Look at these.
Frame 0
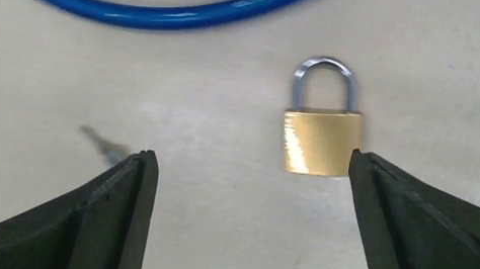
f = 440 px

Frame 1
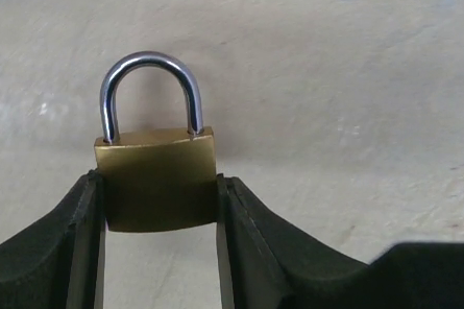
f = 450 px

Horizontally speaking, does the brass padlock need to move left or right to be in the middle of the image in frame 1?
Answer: right
